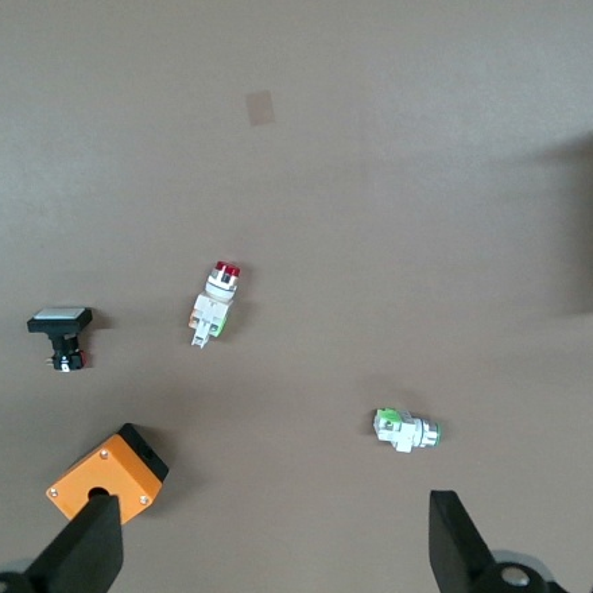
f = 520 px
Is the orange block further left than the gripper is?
Yes.

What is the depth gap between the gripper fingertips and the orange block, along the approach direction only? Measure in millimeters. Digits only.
320

